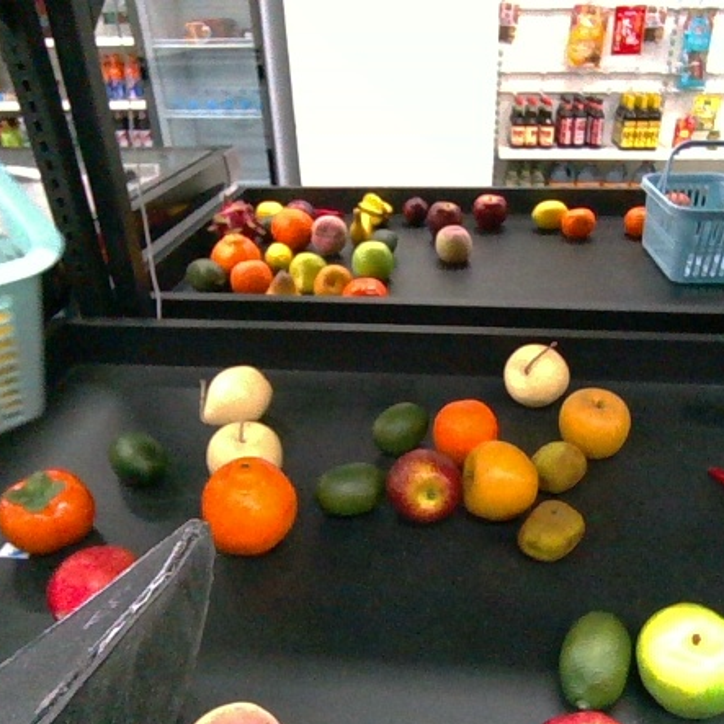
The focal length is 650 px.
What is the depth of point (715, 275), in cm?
143.7
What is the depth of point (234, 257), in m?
1.400
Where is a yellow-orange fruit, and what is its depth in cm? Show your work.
Position in the image: (499, 481)
Edges: (500, 440), (500, 520)
Apparent size = 520 - 440 = 80 px
Physical size ~ 8.9 cm
Distance from the camera = focal length * physical size / apparent size = 650 * 8.9 / 80 = 72.3 cm
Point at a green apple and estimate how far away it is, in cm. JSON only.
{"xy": [692, 657], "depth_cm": 50.3}
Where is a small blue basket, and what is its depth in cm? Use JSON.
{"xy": [695, 221], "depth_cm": 136.0}
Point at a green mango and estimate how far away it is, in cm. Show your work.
Position in the image: (595, 657)
Edges: (559, 661), (631, 661)
Apparent size = 631 - 559 = 72 px
Physical size ~ 5.8 cm
Distance from the camera = focal length * physical size / apparent size = 650 * 5.8 / 72 = 52.4 cm
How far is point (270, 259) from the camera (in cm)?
149.2
